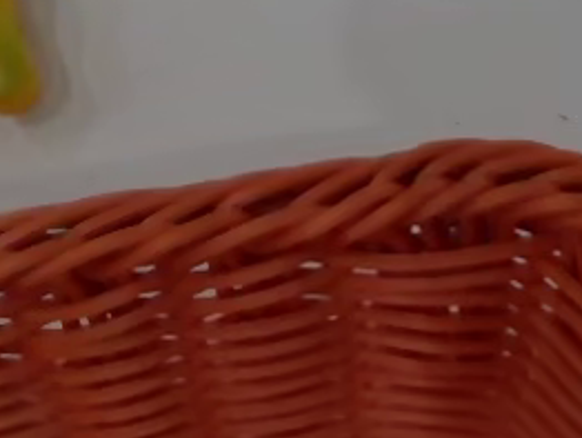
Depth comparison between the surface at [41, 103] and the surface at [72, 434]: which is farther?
The surface at [41, 103]
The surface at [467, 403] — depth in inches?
9.6 inches
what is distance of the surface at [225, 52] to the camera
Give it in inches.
13.2 inches
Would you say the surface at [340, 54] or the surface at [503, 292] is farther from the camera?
The surface at [340, 54]
